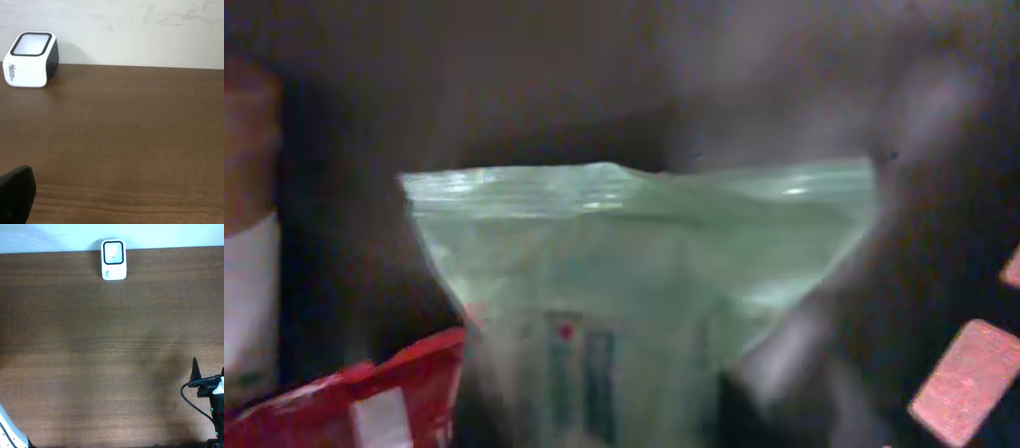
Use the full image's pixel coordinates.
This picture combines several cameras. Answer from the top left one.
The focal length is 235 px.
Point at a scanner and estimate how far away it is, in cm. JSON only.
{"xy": [31, 58], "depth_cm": 48.7}
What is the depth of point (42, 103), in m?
0.457
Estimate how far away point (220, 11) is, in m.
0.566
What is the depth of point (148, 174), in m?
0.312
